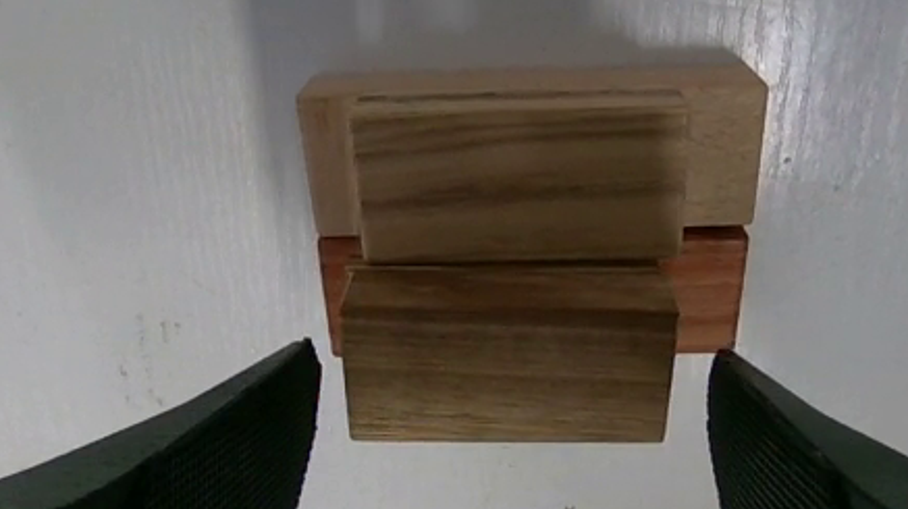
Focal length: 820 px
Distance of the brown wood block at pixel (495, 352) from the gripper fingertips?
~0.6 centimeters

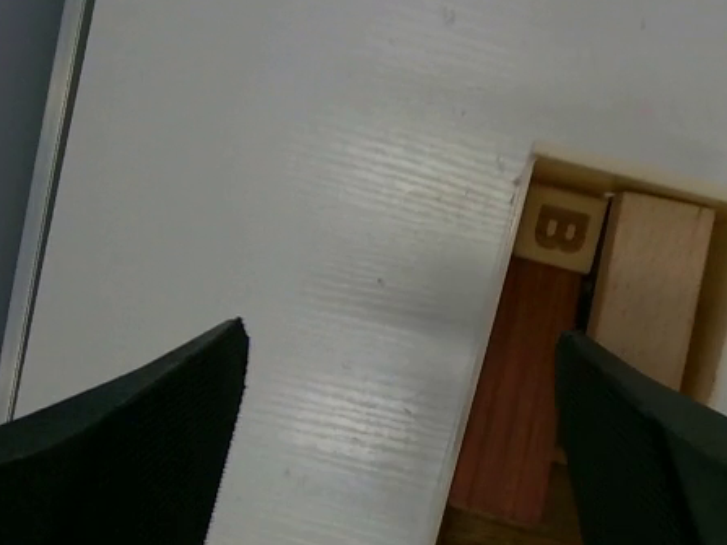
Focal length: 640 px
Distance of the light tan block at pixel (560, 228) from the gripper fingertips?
~9.8 centimeters

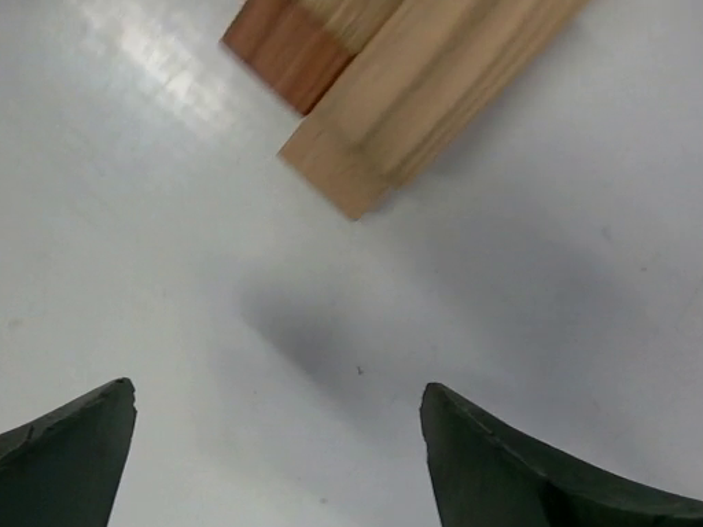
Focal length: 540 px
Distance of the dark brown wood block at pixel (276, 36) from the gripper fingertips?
~9.3 centimeters

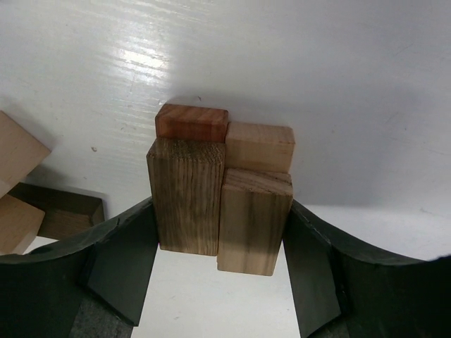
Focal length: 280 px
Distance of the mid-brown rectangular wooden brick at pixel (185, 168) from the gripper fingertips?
~4.3 centimeters

